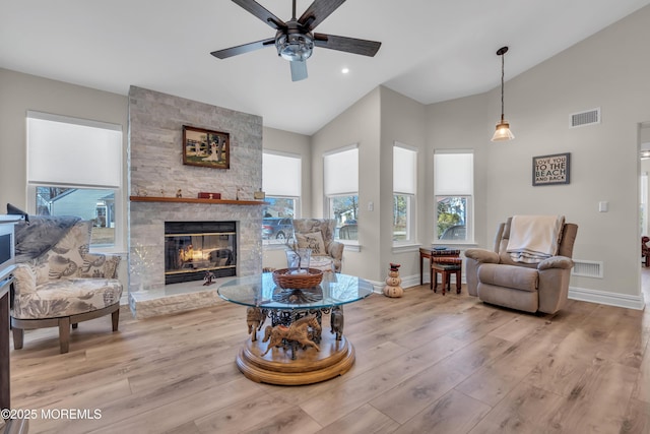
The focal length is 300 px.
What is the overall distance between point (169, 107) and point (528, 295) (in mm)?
4901

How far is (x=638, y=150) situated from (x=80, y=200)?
6822 mm

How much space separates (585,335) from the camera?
9.29 feet

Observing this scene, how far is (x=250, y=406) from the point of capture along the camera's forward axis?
5.85 ft

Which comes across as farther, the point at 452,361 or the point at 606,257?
the point at 606,257

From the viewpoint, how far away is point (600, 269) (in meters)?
3.89

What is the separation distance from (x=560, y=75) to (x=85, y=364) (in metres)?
6.24

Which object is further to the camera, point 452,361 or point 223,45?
point 223,45

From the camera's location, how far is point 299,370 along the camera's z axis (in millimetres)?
2031

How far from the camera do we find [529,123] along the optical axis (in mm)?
4453

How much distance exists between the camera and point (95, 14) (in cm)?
268

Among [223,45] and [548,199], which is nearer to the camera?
[223,45]

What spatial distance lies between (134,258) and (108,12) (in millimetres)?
2576

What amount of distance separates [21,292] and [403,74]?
15.5 ft

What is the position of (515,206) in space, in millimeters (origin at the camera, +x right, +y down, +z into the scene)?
(2922, -156, 4605)

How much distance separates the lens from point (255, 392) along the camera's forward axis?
6.28 ft

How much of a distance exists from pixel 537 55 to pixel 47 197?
21.4 feet

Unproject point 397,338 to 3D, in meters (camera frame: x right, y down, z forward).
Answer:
(0.66, 1.10, 2.72)

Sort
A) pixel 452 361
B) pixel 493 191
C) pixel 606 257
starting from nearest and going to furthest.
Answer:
pixel 452 361, pixel 606 257, pixel 493 191

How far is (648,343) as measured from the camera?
8.74 ft

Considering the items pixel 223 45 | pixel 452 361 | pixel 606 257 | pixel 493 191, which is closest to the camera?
pixel 452 361

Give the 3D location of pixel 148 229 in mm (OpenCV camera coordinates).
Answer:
(-2212, 153, 3768)

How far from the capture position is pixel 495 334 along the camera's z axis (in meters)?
2.84
